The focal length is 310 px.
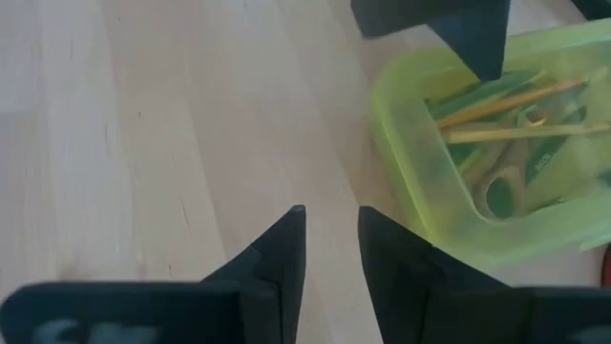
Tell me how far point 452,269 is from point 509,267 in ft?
0.611

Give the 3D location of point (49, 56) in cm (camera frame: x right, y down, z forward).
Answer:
(-19.3, -8.7, 22.8)

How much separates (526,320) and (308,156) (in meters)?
0.188

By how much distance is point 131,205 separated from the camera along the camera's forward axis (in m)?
0.194

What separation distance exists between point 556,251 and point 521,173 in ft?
0.193

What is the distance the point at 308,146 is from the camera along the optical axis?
222 mm

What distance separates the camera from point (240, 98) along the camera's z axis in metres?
0.231

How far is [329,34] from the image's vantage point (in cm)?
26.3

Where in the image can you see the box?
(458,163)

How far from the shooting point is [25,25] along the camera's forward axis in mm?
237

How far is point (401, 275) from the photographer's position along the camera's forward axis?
0.067m

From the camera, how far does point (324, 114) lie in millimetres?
233

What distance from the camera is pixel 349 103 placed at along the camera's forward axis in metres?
0.239

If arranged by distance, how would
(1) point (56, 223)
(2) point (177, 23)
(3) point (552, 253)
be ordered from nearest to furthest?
(1) point (56, 223), (3) point (552, 253), (2) point (177, 23)

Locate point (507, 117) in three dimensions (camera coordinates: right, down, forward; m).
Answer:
(0.161, -0.044, 0.241)

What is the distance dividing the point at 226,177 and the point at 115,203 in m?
0.071

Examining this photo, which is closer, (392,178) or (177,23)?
(392,178)

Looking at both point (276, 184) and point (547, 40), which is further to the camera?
point (547, 40)
